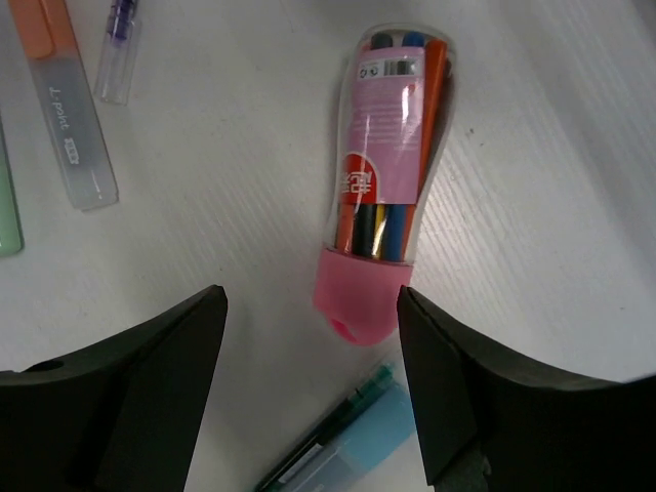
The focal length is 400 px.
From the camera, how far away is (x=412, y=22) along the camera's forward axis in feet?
0.64

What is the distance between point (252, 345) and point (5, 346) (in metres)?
0.14

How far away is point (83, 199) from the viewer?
0.21 metres

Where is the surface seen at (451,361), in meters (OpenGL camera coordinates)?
(0.028, -0.024, -0.089)

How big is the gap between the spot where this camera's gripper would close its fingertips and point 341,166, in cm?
5.9

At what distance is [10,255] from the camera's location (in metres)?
0.21

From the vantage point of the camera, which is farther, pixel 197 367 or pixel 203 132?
pixel 203 132

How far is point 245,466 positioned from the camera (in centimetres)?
21.7

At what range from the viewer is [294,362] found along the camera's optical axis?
211mm

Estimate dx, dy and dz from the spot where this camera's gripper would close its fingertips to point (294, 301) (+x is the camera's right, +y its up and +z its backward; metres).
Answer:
(-0.011, -0.009, -0.059)

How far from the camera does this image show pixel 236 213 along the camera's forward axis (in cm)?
20.7

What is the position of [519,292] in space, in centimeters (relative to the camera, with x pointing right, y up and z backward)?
(9.7, -2.1, -20.3)

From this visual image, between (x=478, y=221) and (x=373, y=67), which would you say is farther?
(x=478, y=221)

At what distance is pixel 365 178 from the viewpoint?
0.16 metres

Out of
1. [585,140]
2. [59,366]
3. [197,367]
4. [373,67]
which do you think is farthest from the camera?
[585,140]

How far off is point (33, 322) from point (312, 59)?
204 millimetres

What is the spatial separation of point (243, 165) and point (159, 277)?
0.07 metres

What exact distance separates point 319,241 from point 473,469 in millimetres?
140

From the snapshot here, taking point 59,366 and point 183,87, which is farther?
point 183,87

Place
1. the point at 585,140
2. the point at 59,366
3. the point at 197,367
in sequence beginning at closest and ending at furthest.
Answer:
1. the point at 59,366
2. the point at 197,367
3. the point at 585,140

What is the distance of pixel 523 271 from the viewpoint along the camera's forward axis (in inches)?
7.95

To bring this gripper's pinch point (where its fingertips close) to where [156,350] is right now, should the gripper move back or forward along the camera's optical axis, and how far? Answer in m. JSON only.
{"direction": "back", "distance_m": 0.059}

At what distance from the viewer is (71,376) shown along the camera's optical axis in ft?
0.22

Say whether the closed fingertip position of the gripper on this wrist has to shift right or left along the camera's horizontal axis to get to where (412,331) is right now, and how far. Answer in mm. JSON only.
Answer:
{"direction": "right", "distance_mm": 33}

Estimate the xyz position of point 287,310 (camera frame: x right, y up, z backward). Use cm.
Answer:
(-2.1, -3.0, -20.9)

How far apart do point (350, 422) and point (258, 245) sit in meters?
0.10

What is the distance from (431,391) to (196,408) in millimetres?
69
